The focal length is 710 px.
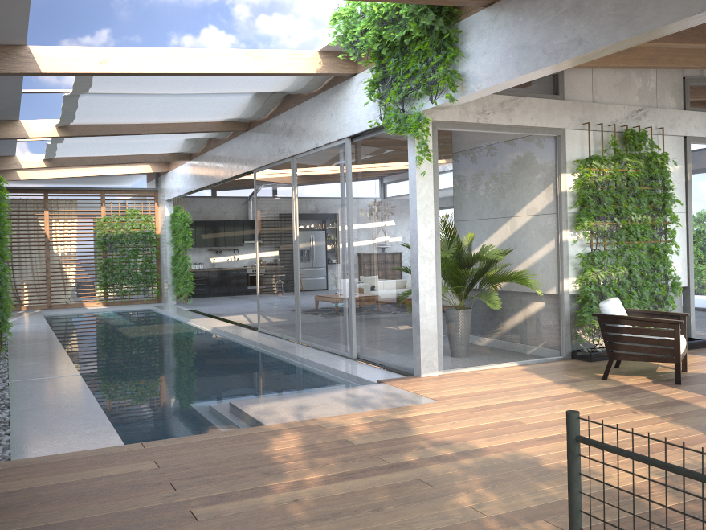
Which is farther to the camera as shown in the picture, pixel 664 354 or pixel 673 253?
pixel 673 253

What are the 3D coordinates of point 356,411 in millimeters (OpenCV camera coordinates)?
(26, 1213, 5936)

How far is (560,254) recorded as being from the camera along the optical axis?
27.0ft

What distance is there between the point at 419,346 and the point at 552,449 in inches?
109

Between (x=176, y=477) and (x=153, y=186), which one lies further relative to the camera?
(x=153, y=186)

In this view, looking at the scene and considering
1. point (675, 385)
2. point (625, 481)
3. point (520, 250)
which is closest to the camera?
point (625, 481)

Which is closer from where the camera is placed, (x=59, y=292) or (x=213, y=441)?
(x=213, y=441)

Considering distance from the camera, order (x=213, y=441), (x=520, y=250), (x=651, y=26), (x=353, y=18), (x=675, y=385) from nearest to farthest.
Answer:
(x=651, y=26) < (x=213, y=441) < (x=675, y=385) < (x=353, y=18) < (x=520, y=250)

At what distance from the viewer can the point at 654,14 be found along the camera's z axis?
460 cm

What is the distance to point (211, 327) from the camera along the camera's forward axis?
13032 mm

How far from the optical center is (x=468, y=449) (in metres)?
4.75

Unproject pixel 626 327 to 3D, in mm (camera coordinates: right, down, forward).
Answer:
(2615, 599, 6874)

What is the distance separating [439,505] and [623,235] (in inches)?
218

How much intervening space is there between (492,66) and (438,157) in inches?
60.2

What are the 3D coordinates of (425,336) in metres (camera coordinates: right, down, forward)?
(0.75, 0.74, 7.38)

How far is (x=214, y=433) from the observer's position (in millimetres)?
5292

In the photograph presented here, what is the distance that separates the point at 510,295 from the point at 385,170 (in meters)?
1.98

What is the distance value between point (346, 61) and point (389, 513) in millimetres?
5994

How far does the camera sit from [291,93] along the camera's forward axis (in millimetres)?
10133

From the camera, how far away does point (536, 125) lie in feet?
26.2

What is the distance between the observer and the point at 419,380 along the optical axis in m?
7.21

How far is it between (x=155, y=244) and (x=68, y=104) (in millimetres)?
10034

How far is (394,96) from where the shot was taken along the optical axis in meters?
7.27
